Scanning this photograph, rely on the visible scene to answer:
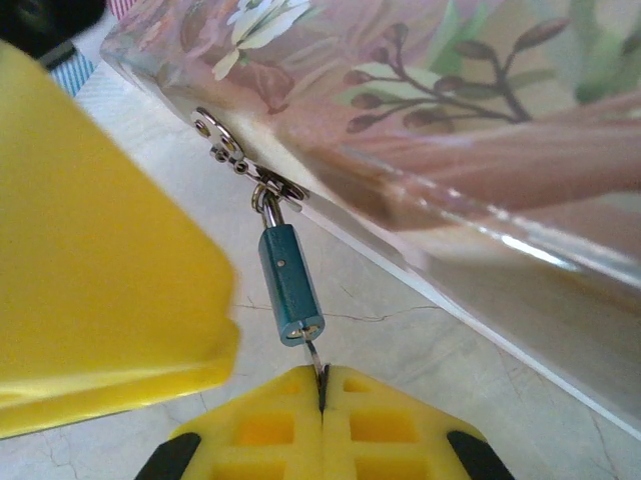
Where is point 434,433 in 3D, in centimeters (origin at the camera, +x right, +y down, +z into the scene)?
(1.9, 3.1, 6.3)

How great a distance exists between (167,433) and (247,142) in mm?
134

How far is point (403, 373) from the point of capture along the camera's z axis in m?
0.120

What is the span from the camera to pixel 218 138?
0.307 ft

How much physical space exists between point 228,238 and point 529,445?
15.3cm

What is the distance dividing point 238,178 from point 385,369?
0.141 m

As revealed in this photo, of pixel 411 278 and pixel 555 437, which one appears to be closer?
pixel 555 437

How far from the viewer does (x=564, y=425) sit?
0.093m

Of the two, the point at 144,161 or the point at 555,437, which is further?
the point at 144,161

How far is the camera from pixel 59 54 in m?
0.115

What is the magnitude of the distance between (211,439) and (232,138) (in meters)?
0.062

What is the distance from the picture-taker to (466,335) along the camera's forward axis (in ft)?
0.380

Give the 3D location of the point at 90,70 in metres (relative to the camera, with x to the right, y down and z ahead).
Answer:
(-0.354, -0.269, 0.613)

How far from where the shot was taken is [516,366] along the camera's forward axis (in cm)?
10.5

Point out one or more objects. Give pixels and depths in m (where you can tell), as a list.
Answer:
- key (317, 358)
- pink tin (451, 131)
- bench (471, 391): 0.108 m
- padlock (288, 285): 0.091 m

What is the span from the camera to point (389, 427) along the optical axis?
73 millimetres

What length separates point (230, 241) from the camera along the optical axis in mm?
199
